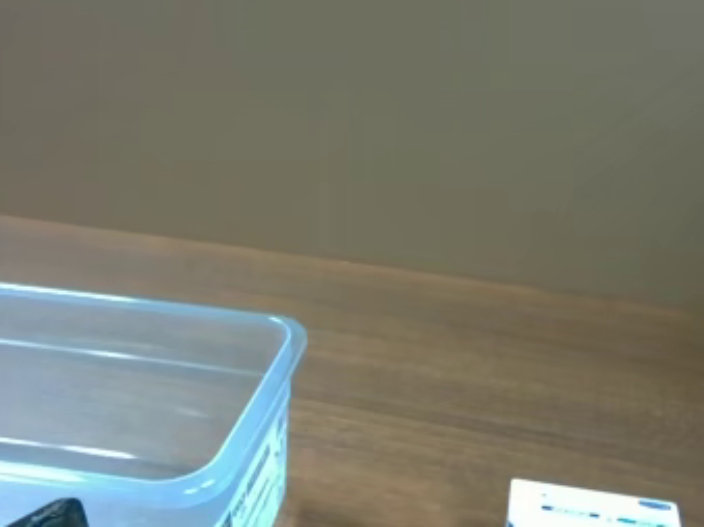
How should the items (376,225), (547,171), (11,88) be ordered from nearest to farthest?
(547,171) → (376,225) → (11,88)

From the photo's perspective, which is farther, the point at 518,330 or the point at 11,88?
the point at 11,88

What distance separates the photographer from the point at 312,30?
0.58 metres

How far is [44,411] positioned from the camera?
15.47 inches

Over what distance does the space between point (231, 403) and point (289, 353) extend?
0.07 meters

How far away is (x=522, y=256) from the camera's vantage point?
604 millimetres

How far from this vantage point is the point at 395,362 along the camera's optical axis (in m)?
0.49

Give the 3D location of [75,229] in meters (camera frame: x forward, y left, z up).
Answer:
(0.719, 0.275, 0.034)

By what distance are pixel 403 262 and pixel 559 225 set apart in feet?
0.49

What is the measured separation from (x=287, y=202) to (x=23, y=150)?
27.2 centimetres

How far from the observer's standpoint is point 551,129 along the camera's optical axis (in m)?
0.55

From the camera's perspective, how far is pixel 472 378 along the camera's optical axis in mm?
470

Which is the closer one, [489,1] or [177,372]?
[177,372]

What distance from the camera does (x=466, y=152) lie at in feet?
1.90

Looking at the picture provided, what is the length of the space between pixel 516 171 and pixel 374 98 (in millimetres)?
137

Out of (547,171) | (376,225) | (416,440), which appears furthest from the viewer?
(376,225)

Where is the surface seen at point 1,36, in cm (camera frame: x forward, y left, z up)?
(66.3, 31.6, 20.7)

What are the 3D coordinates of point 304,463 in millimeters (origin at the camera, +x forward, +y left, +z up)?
(388, 26, -115)

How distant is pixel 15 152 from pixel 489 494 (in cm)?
58.5

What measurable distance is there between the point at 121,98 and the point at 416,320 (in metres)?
0.34

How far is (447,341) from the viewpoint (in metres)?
0.52

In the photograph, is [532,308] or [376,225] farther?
[376,225]

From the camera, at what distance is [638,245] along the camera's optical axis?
56.9 centimetres
